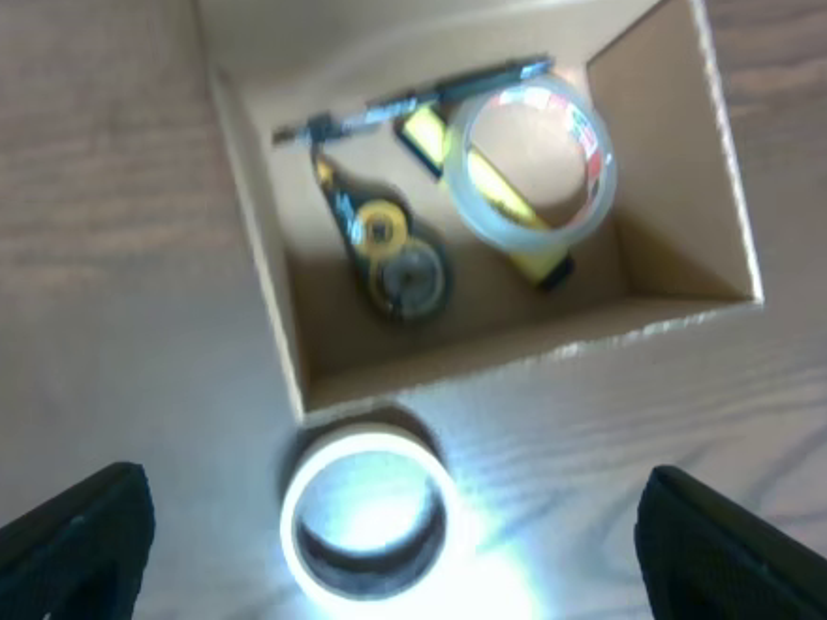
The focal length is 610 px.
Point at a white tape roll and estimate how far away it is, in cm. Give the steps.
Pixel: (354, 585)
Endpoints: (280, 518), (463, 518)
Span in pixels = 463 - 280 = 183 px
True span ≈ 9.1 cm
Distance from the camera = focal length × true span / span in pixels = 610 × 9.1 / 183 = 30.3 cm
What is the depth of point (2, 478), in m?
0.307
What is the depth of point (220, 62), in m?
0.220
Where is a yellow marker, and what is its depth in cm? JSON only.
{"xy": [546, 265], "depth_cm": 31.8}
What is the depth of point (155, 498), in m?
0.316
